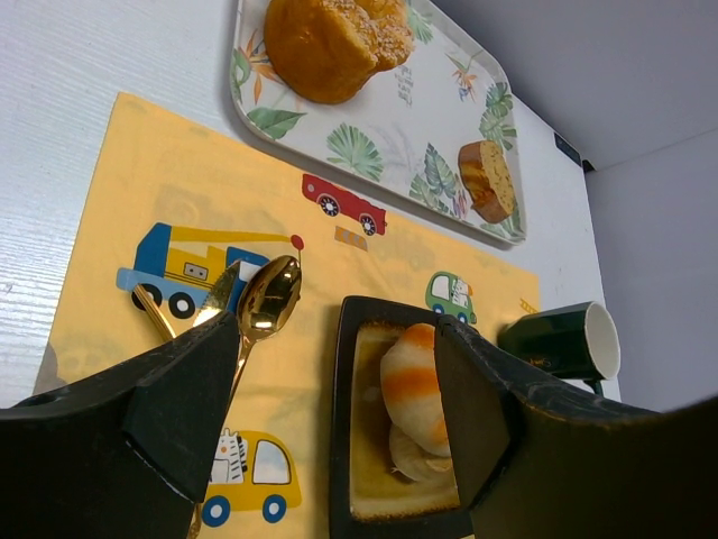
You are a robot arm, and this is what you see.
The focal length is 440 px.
Which is it in the photo: is the green cup to the left or to the right of the tray near column 397, row 135?
Right.

Compared to the green cup, is the bread slice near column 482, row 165 down or up on screen?
Up.

Horizontally speaking, does the bread slice need to move left or right to be in the middle of the image?
Left.

